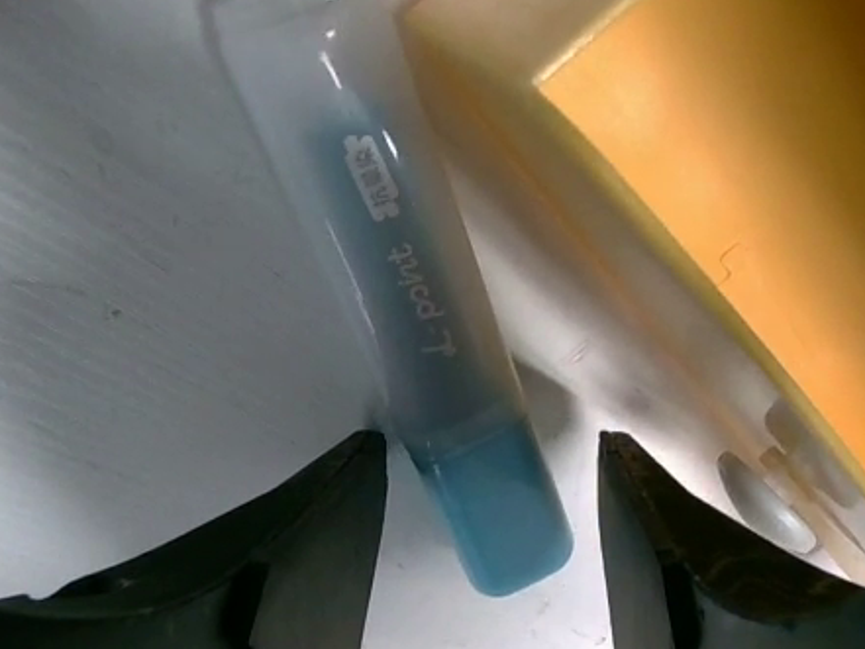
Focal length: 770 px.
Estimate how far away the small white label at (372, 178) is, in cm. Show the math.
Actual span ~ 1.3 cm
Edges: (352, 136), (392, 217)
Span in the image = sqrt((392 - 352)**2 + (217 - 136)**2) = 90 px
Depth = focal length * actual span / span in the image = 770 * 1.3 / 90 = 11.1 cm
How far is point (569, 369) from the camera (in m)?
0.157
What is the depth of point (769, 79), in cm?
13.8
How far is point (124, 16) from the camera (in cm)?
10.5
